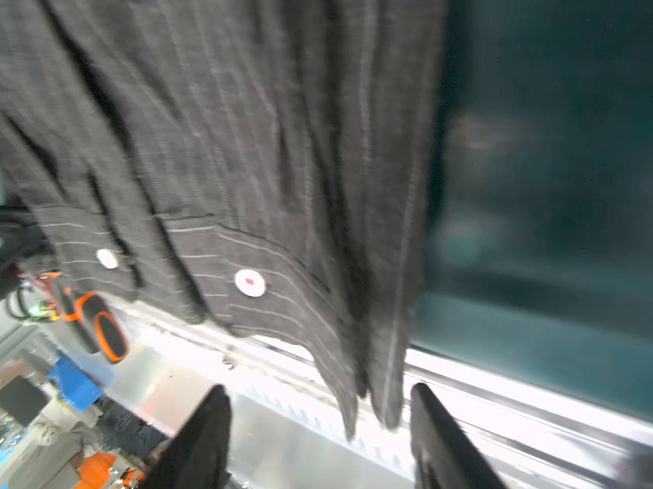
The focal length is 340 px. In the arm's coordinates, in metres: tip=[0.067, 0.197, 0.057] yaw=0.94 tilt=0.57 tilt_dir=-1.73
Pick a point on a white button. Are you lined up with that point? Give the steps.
White button: pixel (249, 281)
Where the gripper would land: (358, 306)
Offset right in the image ≈ -0.046 m
Offset up in the image ≈ -0.014 m (as if seen from straight overhead; perspective puts the point's pixel above the landing spot)
Image right, in the arm's axes = (cos(yaw), sin(yaw)) = (cos(0.94), sin(0.94)) = (0.590, 0.808)
Image up, in the arm's axes = (-sin(yaw), cos(yaw)) = (-0.808, 0.590)
Move = offset right · image right + offset up · image up = -0.046 · (0.590, 0.808) + (-0.014) · (-0.808, 0.590) = (-0.016, -0.045) m
Target = tip + move = (0.067, 0.197) + (-0.016, -0.045) = (0.051, 0.152) m
Distance to move = √((-0.016)² + (-0.045)²) = 0.048 m
Lined up (within 0.02 m)? 0.048 ≥ 0.02, so no
